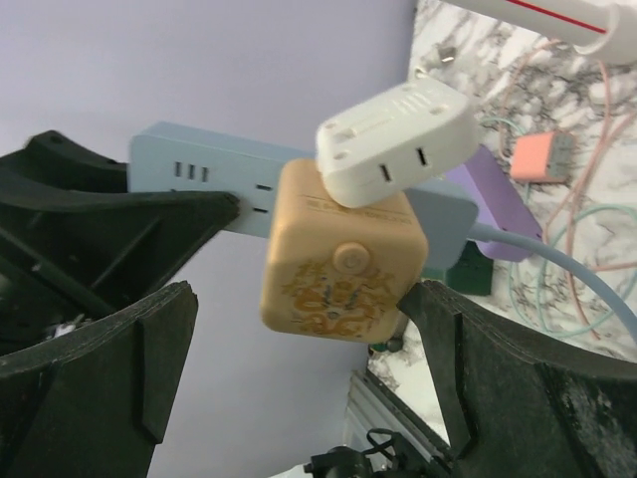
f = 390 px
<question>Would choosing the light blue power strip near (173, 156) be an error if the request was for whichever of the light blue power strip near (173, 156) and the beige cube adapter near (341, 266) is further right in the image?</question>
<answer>Yes</answer>
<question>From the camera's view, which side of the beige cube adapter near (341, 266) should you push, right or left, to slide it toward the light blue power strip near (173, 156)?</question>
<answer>Right</answer>
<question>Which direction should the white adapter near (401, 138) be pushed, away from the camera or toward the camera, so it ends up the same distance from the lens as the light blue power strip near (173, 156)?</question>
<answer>Away from the camera</answer>
